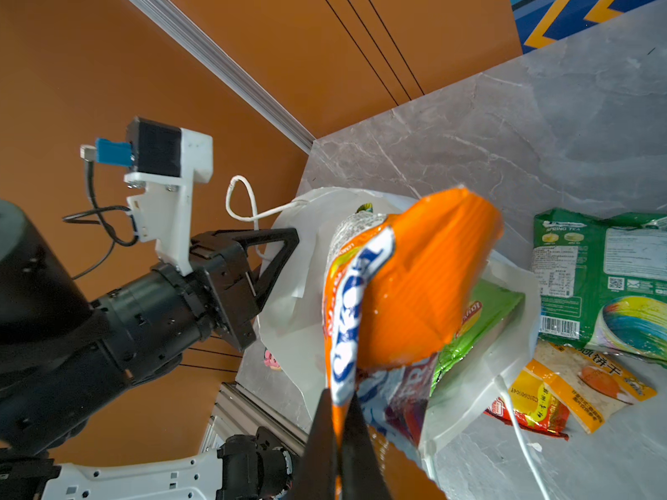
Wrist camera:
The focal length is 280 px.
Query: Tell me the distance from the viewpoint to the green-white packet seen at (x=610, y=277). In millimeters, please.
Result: I'd estimate 294 mm.
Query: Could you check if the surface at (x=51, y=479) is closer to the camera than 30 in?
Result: Yes
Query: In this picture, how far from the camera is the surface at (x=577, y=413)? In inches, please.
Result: It's about 10.6 in away.
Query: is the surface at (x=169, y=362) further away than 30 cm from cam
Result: No
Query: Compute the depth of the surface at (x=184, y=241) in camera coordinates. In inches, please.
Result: Looks like 7.4 in.
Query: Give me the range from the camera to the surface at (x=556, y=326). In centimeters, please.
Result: Approximately 31.3 cm.
